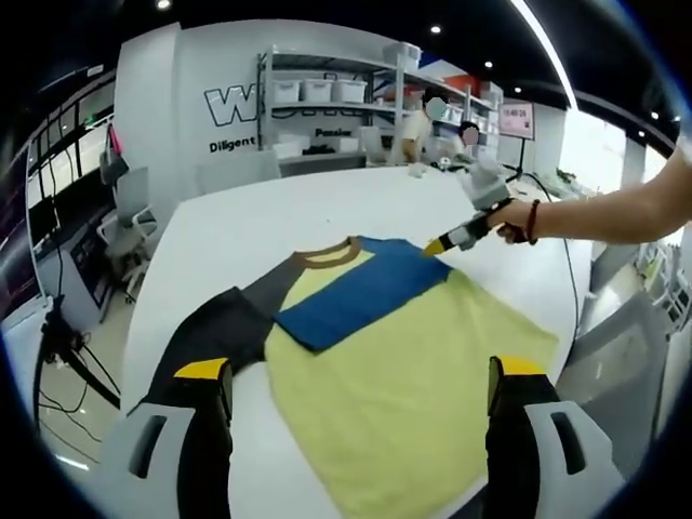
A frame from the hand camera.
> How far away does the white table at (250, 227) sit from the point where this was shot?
55.3 cm
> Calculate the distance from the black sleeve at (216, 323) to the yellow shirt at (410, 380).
26.3 cm
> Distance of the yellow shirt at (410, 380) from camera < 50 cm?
Yes
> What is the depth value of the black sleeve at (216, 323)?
27.3 cm
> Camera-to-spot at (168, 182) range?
178.4 cm
